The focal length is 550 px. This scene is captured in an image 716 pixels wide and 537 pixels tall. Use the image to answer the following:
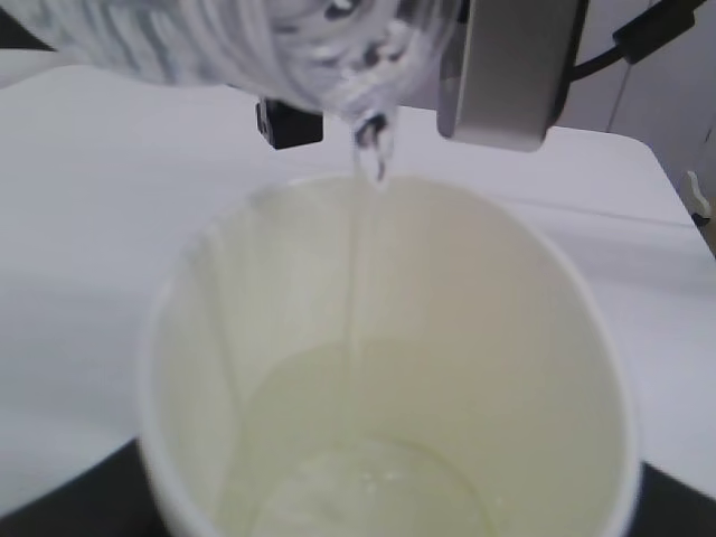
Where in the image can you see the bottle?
(224,45)

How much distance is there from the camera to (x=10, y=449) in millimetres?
208

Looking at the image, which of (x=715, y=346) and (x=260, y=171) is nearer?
(x=715, y=346)

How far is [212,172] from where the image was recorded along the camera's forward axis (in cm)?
41.9

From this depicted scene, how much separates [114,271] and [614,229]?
1.074 ft

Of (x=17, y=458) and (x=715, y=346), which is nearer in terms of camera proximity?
(x=17, y=458)

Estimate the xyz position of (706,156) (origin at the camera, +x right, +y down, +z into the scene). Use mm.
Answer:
(1219, -330, 1945)

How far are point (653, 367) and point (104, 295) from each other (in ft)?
0.920

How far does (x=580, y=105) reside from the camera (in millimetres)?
1796

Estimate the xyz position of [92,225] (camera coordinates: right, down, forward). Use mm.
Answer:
(-165, -15, 344)

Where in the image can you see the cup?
[502,335]

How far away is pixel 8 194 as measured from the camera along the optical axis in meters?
0.367

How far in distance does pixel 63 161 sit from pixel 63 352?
21.5 cm

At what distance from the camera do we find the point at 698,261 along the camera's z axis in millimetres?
365

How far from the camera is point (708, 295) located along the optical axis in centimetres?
33.2

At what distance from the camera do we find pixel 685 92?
180.4cm

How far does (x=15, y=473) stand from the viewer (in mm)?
200

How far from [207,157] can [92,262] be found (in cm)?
15.6

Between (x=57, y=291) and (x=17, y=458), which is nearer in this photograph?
(x=17, y=458)
